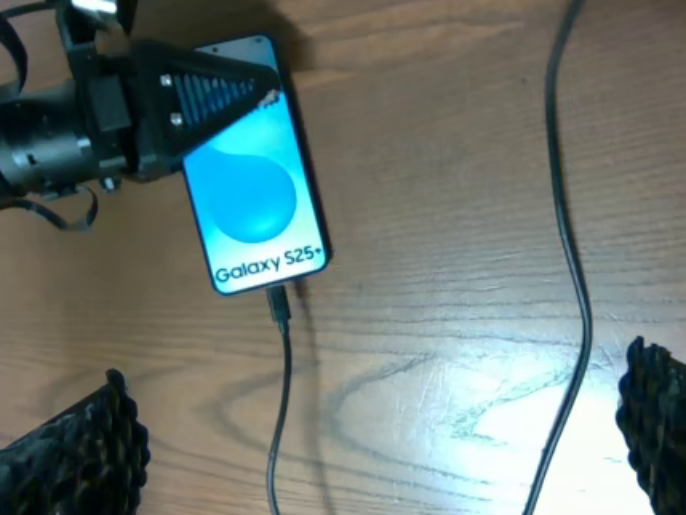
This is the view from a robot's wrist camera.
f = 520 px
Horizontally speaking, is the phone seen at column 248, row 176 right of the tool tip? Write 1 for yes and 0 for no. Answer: 0
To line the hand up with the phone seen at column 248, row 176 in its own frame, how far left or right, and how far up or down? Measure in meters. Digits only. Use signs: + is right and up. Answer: [-0.075, -0.039]
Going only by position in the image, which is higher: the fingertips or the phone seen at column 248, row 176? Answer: the phone seen at column 248, row 176
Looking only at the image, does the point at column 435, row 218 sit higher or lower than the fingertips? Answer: higher
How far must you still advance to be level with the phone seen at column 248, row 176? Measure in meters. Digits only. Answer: 0.243
